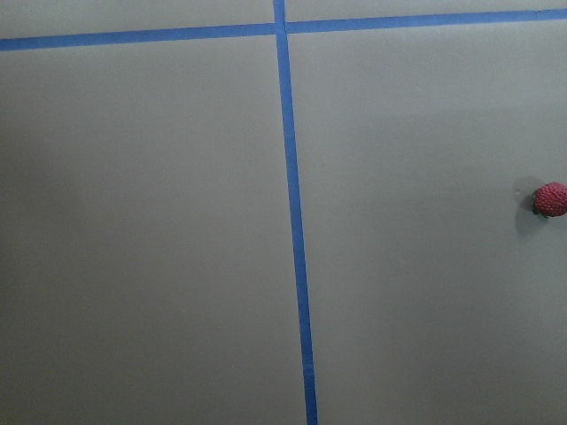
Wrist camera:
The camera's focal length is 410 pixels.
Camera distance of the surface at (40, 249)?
35.1 cm
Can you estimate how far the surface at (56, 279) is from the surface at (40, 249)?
2.9 cm
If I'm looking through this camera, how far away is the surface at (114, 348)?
35.8 cm
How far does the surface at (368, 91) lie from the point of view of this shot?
36.4 cm
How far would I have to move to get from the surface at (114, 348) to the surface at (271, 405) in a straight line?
14.7 cm
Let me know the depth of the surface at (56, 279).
35.3 cm
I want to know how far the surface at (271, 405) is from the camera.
36.9 cm
